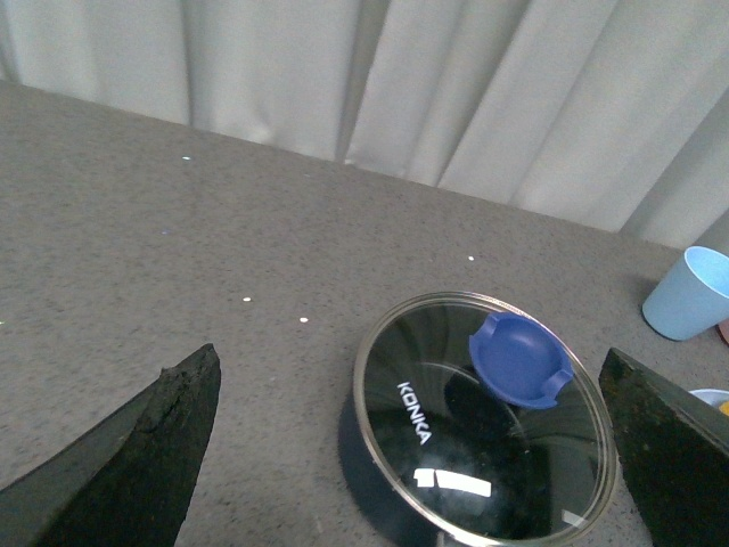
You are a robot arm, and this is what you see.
Operator: What depth does the camera see the knob at pixel [518, 359] at?
Robot: 10.2 inches
Operator: What depth does the camera see the spot at [548, 287] at?
Robot: 20.2 inches
Operator: What depth does the camera see the spot at [439, 520] at?
Robot: 8.9 inches
Operator: What depth does the camera see the spot at [92, 236] at?
Robot: 16.1 inches
